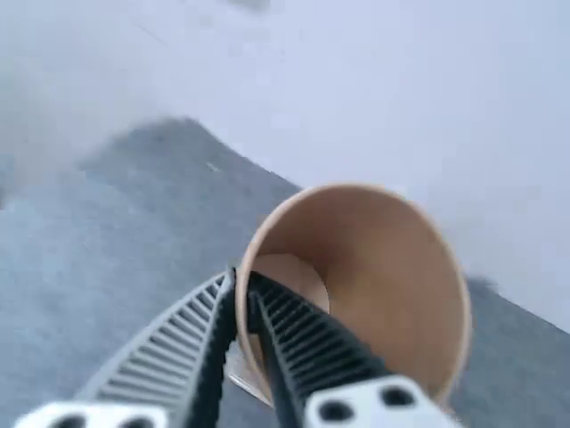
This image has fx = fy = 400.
Tell me the distance from the viewpoint to point (566, 137). Reply in plain English.
Point (566, 137) sits about 15.4 inches away.
Of point (371, 51) and point (188, 144), is the latter farther from the camera?
Yep
Less than 11 inches from the camera: is that where point (419, 41) is?
Nope
What is the distance between the camera and point (189, 105)? Reply in plain English.
Roughly 25.7 inches.
Please report the distance between the lens and point (192, 31). Reply in plain English.
It's 22.7 inches away.
